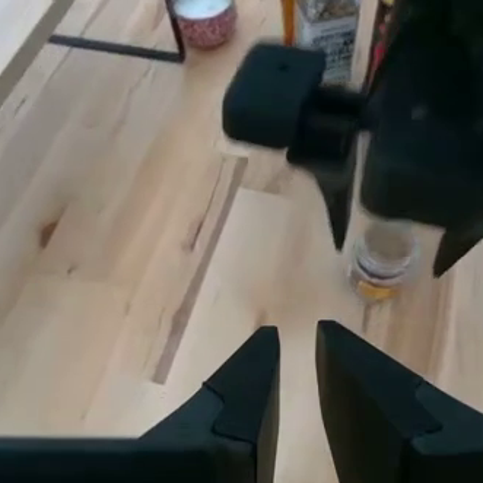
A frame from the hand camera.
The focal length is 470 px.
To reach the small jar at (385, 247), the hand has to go right.
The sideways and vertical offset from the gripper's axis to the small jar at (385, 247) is 71 millimetres to the right and 32 millimetres down.
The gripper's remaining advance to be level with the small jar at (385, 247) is 181 millimetres.
